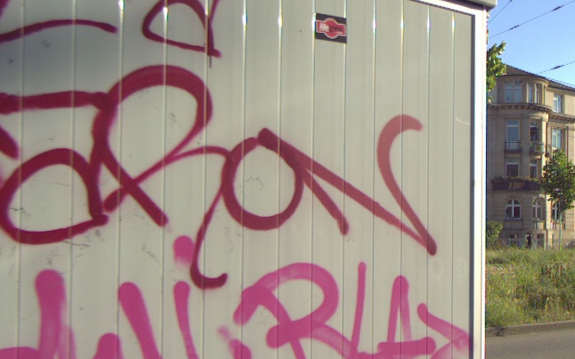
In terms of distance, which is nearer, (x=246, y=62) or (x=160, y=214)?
(x=160, y=214)

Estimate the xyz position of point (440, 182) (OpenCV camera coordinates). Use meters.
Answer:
(0.49, 0.01, 1.77)

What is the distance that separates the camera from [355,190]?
1.58m

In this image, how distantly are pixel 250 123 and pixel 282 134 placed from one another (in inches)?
3.6

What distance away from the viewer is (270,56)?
141 cm

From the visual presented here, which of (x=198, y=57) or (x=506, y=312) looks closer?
(x=198, y=57)

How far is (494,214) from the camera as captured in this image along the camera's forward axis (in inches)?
2076

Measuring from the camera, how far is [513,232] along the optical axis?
171 feet

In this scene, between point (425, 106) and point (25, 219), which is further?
point (425, 106)

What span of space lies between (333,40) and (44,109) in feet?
2.35

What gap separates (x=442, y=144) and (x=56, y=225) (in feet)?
3.67

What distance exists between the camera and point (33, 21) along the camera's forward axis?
1.36 metres

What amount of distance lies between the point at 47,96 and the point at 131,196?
27 cm

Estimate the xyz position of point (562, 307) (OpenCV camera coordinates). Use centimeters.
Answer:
(457, 204, 887)

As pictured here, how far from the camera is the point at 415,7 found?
5.71 ft

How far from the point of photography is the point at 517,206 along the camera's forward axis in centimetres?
5236

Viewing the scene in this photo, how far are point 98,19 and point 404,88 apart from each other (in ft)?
2.77

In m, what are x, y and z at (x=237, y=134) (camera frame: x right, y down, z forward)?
(-0.11, -0.10, 1.35)

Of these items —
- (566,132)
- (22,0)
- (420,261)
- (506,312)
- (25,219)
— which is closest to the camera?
(22,0)

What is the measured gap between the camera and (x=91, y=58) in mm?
1427

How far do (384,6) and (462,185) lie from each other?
1.94ft

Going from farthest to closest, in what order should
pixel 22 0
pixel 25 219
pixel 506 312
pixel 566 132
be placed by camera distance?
1. pixel 566 132
2. pixel 506 312
3. pixel 25 219
4. pixel 22 0

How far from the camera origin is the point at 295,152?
1599 millimetres
